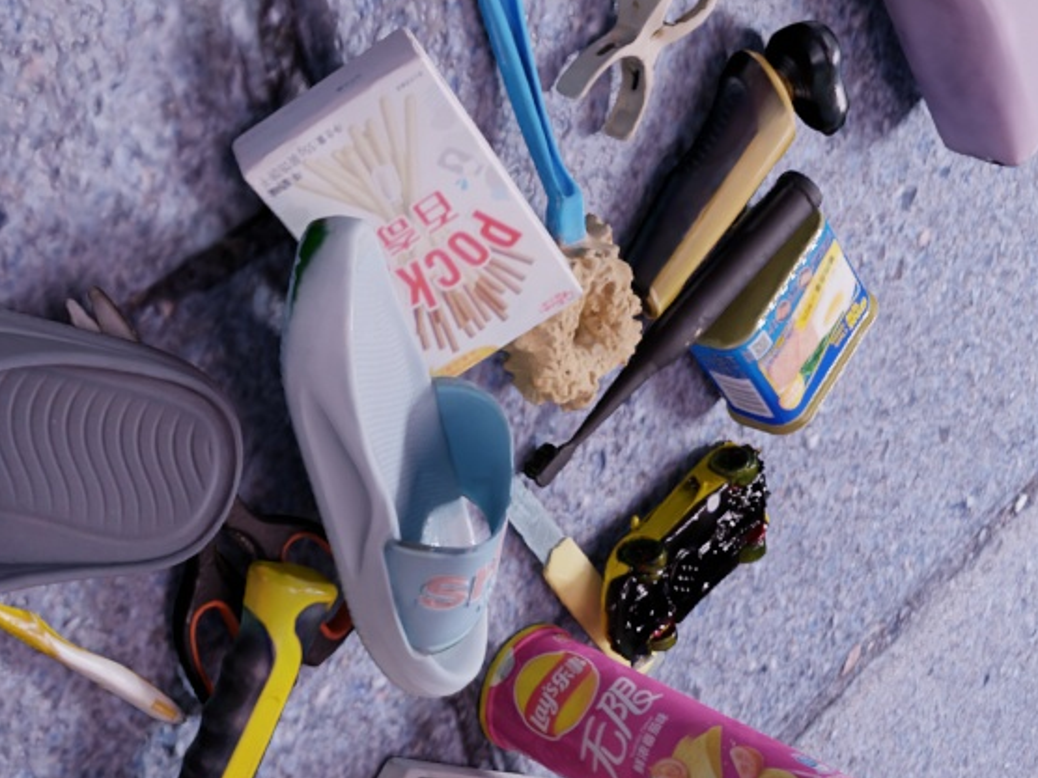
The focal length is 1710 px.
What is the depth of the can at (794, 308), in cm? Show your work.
Edge pixels: (853, 266), (726, 408)
True size across the view ≈ 10.2 cm
Size in the image = √((853 - 726)² + (408 - 266)²) = 191 px
Depth = focal length · true size / size in the image = 1710 · 10.2 / 191 = 91.3 cm
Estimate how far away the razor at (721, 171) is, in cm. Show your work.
Edge pixels: (837, 41), (627, 260)
True size across the view ≈ 15.3 cm
Size in the image = √((837 - 627)² + (260 - 41)²) = 303 px
Depth = focal length · true size / size in the image = 1710 · 15.3 / 303 = 86.3 cm
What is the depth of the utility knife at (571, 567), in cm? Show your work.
Edge pixels: (507, 512), (622, 658)
True size across the view ≈ 9.9 cm
Size in the image = √((622 - 507)² + (658 - 512)²) = 186 px
Depth = focal length · true size / size in the image = 1710 · 9.9 / 186 = 91.0 cm
